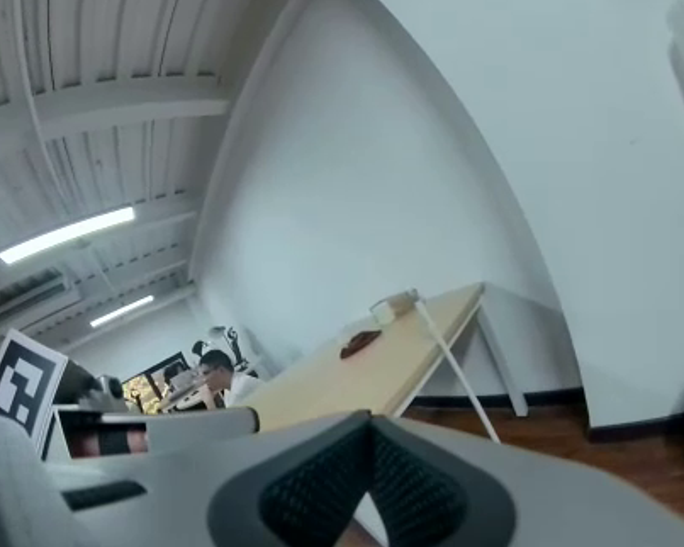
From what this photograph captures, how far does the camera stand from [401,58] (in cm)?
94.6

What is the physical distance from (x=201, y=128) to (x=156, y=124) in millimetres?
457

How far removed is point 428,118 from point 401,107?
0.493 ft

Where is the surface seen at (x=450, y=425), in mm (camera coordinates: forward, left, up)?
(1335, -646, -934)

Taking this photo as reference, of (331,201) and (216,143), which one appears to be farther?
(216,143)

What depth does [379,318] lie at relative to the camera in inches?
50.16

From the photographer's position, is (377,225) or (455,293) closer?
(455,293)

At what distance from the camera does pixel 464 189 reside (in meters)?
0.986

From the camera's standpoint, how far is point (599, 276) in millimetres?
536

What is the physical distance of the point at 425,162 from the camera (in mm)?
1065

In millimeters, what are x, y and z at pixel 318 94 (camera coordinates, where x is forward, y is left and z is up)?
(1337, 159, 1046)

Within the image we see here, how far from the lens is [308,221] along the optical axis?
5.864ft

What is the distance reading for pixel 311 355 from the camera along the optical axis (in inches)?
58.13

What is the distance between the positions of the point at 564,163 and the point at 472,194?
0.449 m

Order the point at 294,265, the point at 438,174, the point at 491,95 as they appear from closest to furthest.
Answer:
the point at 491,95 < the point at 438,174 < the point at 294,265

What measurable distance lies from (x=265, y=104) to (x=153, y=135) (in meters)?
1.227

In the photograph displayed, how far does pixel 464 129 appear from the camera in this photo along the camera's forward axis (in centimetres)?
89.6

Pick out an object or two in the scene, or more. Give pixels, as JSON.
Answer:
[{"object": "slanted broom", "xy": [452, 367]}]
